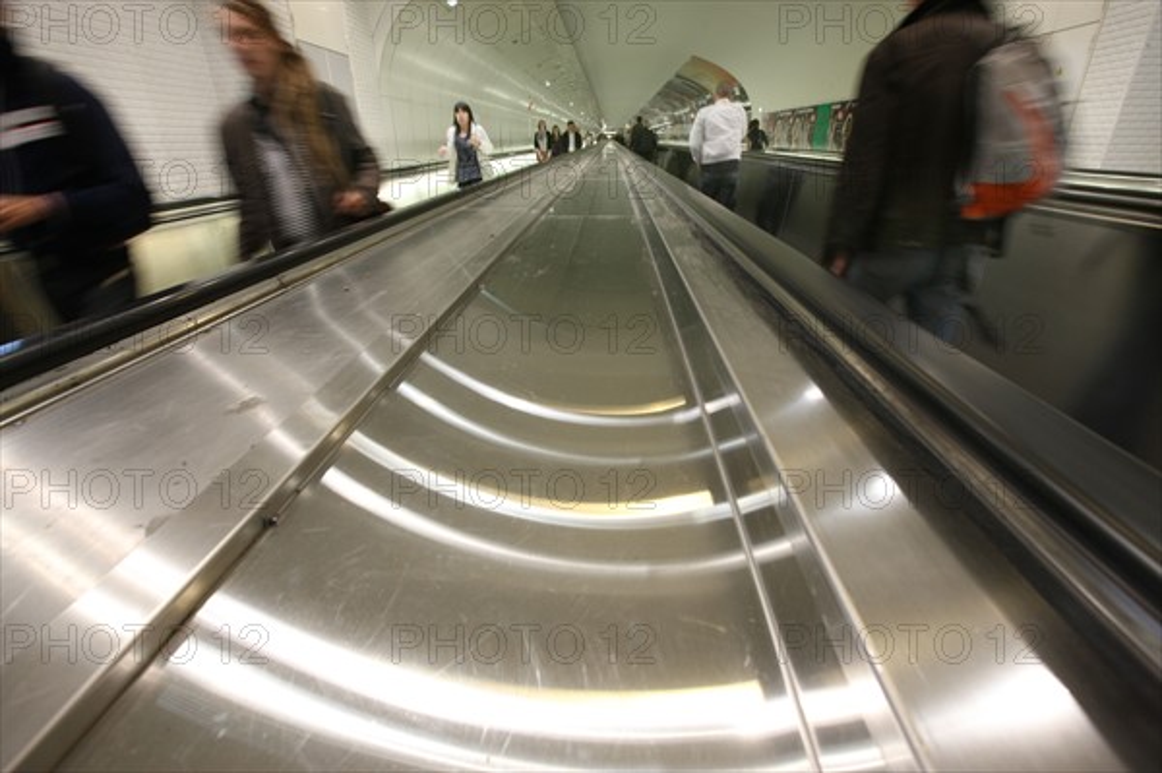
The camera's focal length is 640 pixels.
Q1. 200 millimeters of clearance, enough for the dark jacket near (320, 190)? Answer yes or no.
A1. no

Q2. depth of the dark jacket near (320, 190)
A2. 2392 millimeters

